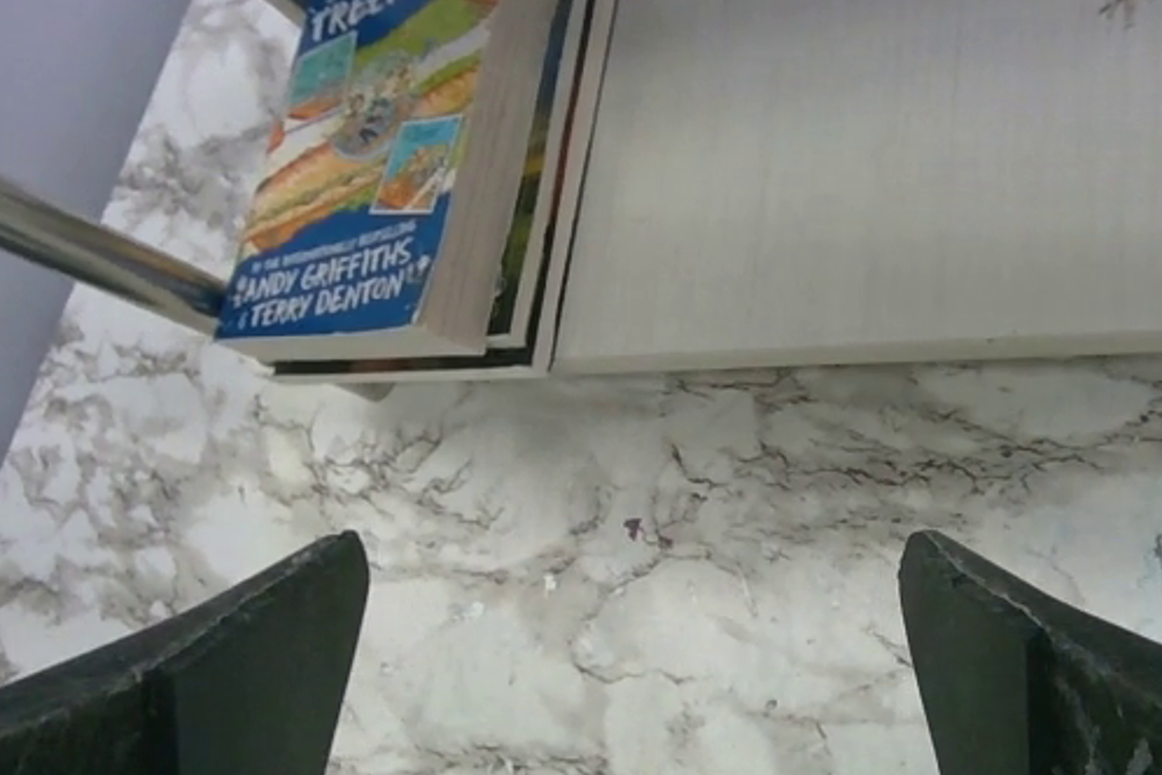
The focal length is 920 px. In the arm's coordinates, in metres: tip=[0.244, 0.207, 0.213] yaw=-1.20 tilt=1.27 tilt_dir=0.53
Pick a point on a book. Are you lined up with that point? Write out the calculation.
Book: at (381, 218)
Going straight down, the gripper lands at: (921, 669)
Offset right in the picture ≈ -0.150 m
Offset up in the picture ≈ 0.159 m
Picture right, in the arm's axes = (cos(yaw), sin(yaw)) = (cos(-1.20), sin(-1.20)) = (0.362, -0.932)
Picture up, in the arm's axes = (-sin(yaw), cos(yaw)) = (0.932, 0.362)
Move = offset right × picture right + offset up × picture up = -0.150 × (0.362, -0.932) + 0.159 × (0.932, 0.362) = (0.094, 0.197) m
Goal = tip + move = (0.244, 0.207) + (0.094, 0.197) = (0.338, 0.404) m
Length of the move = √(0.094² + 0.197²) = 0.218 m
Lined up (within 0.02 m)? 0.218 ≥ 0.02, so no
